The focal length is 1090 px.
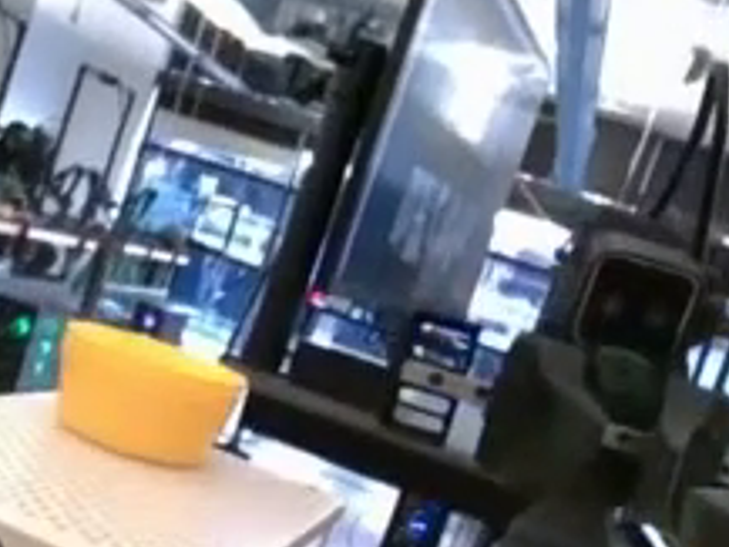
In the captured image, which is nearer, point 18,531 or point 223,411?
point 18,531

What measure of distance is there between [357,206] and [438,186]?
27.4 centimetres

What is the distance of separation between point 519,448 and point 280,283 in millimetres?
781

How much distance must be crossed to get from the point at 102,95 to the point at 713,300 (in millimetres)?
4621

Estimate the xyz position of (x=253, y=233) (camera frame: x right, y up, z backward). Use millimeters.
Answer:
(-485, 168, -4660)

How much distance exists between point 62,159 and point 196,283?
2.800 feet

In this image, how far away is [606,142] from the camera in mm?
4781

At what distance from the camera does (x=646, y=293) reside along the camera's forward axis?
18.89 inches

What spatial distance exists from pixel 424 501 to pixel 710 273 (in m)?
0.724

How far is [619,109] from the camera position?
4.751 meters

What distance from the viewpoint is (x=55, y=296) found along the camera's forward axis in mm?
4266

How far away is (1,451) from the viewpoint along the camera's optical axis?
536 millimetres

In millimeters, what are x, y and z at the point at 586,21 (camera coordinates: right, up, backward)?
(703, 810, -3693)

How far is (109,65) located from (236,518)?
454.2cm

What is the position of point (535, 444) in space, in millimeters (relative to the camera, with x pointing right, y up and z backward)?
(65, -67, -427)

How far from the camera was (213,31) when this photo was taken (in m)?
4.930

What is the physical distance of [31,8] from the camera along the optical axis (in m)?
4.791

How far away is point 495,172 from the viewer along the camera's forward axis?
1.681m

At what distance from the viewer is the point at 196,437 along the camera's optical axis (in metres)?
0.643
